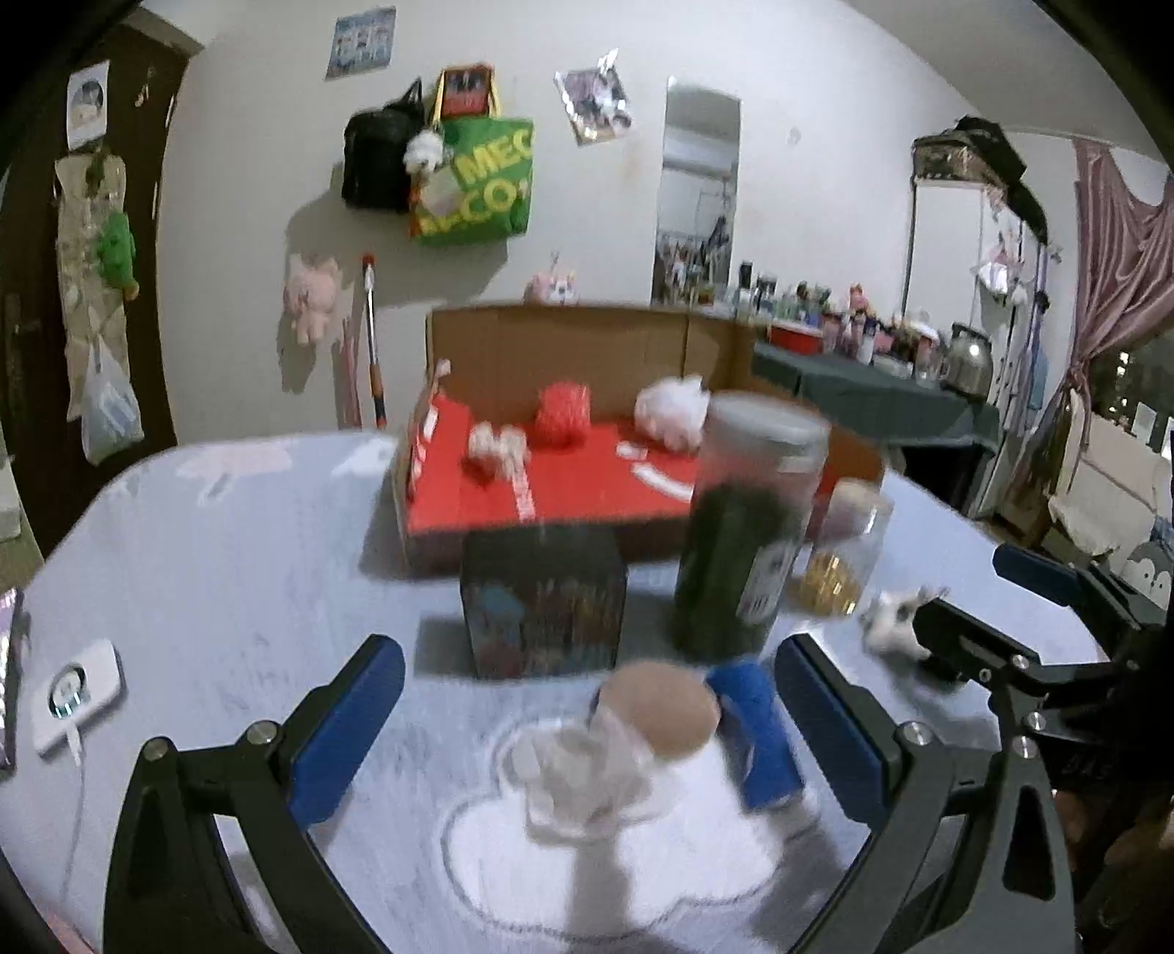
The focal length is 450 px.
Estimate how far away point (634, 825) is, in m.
0.140
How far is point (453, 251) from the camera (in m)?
1.144
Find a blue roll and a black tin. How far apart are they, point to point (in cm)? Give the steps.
Blue roll: at (756, 727), depth ≈ 16.5 cm
Black tin: at (544, 602), depth ≈ 17.9 cm
Gap across the image ≈ 10.4 cm
Depth gap = 17.9 - 16.5 = 1.4 cm
Distance = √(gap across the image² + depth gap²) = √(10.4² + 1.4²) = 10.5 cm
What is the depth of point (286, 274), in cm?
101.4
